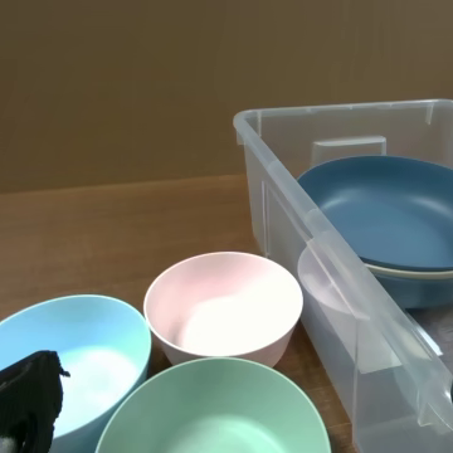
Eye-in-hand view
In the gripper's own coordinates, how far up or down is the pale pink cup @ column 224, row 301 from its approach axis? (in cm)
down 14 centimeters

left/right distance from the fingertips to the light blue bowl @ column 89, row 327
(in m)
left 0.13 meters

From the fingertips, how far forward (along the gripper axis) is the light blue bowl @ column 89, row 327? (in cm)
18 centimeters

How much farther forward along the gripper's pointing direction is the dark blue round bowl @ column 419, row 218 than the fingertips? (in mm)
321 millimeters

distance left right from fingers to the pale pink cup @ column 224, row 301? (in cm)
left 3 centimeters

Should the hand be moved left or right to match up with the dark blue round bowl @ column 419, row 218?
right

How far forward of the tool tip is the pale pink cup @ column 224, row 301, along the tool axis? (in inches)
9 inches

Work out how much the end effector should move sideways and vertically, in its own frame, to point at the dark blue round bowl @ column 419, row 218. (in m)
right 0.17 meters and down 0.11 meters

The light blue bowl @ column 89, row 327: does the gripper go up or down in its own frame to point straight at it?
down

